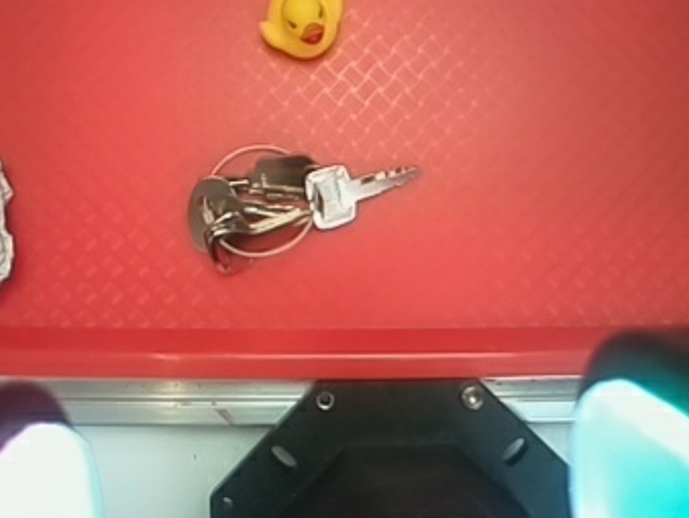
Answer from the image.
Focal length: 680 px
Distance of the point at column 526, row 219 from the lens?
11.4 inches
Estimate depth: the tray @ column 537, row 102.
11.4 inches
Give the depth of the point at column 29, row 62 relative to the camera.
11.2 inches
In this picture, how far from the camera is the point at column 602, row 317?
11.4 inches
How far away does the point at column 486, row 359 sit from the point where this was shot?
10.8 inches
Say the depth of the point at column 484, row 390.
10.8 inches
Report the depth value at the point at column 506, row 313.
11.4 inches
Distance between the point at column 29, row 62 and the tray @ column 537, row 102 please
8.8 inches
